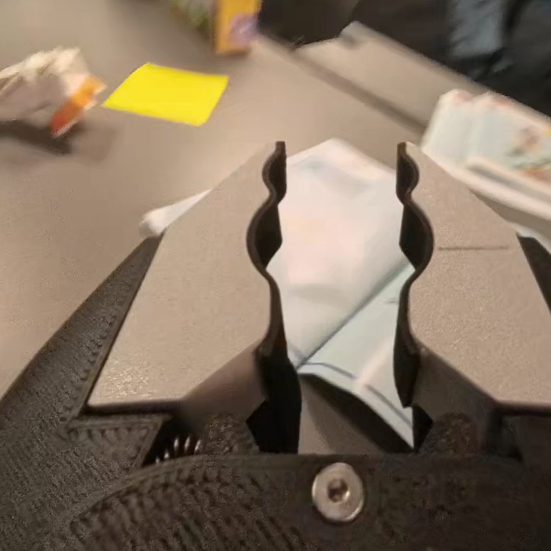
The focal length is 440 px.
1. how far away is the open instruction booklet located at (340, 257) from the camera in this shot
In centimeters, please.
26.5 cm.
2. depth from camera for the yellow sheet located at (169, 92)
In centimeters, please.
37.6 cm.
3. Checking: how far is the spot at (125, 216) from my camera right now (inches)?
10.8 in.
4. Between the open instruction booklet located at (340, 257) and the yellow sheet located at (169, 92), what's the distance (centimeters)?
22.6 cm.
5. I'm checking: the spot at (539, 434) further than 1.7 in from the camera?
Yes.
